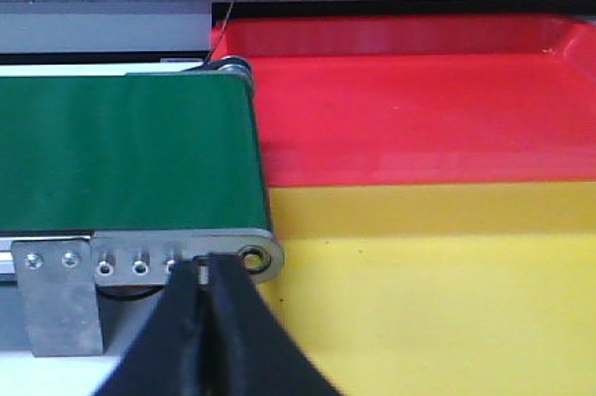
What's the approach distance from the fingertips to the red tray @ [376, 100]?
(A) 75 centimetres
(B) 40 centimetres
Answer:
B
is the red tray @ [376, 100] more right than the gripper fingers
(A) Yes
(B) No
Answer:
A
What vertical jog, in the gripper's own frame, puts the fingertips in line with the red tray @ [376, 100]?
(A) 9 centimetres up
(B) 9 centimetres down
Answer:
B
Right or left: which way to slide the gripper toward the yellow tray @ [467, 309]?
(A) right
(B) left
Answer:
A
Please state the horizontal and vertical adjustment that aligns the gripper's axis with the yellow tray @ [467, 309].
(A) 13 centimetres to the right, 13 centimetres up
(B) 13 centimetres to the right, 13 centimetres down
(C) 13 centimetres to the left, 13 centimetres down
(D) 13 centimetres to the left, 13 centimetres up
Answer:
B
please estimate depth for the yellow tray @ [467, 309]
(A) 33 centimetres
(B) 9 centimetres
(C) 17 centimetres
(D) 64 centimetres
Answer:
A
